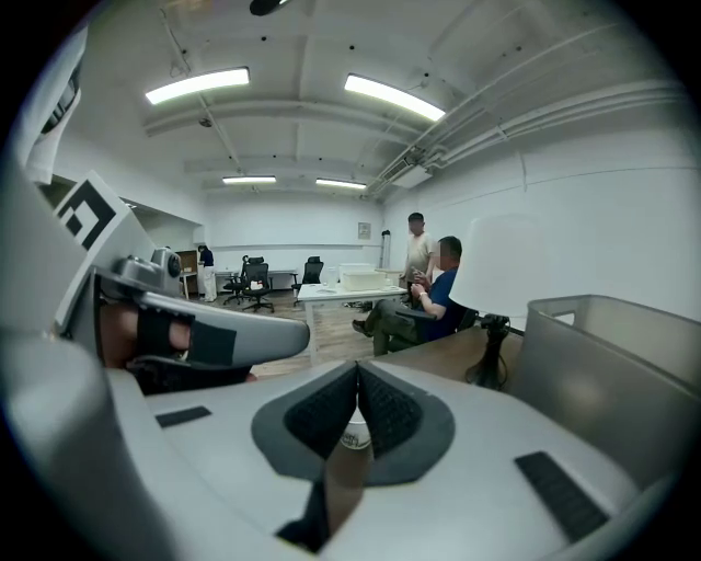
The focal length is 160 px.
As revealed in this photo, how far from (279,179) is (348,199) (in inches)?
85.43

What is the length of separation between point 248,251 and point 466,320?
17.007ft

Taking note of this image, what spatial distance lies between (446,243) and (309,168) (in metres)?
3.743

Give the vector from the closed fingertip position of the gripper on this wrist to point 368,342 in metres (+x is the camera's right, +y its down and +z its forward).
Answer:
(0.133, 0.718, 1.838)

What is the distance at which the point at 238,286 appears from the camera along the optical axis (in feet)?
10.718

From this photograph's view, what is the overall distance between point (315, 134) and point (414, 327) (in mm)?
3604

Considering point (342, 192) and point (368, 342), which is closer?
point (368, 342)

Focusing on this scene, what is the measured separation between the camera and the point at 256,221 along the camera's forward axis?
4.181 m

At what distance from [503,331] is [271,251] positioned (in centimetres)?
512.3

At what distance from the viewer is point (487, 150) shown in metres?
1.873

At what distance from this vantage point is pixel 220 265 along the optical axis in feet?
13.012

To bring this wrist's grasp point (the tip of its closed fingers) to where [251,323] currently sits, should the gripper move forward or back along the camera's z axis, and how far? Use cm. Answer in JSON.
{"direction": "back", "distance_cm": 2.6}

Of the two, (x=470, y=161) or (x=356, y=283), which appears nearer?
(x=356, y=283)

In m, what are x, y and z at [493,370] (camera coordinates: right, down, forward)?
(0.296, 0.201, 0.273)

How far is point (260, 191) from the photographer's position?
3.989 m

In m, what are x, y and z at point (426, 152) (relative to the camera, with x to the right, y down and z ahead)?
(1.298, -2.415, 2.548)

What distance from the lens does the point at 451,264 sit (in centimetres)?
108.0

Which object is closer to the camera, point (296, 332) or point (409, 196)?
point (296, 332)

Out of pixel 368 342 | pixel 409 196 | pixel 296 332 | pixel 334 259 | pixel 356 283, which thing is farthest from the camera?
pixel 334 259

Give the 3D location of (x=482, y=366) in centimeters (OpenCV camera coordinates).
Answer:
(27.9, 19.6, 29.3)

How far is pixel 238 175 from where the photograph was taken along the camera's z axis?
3.185 metres

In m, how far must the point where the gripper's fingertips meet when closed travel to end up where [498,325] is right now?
0.340

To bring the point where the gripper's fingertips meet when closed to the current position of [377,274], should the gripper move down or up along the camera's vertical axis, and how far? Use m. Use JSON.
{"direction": "up", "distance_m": 0.097}

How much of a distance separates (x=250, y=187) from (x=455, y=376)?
5535mm

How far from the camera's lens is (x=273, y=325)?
89 mm

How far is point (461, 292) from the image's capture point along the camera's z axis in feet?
0.904

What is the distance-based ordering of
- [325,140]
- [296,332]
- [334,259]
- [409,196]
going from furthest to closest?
[334,259]
[409,196]
[325,140]
[296,332]
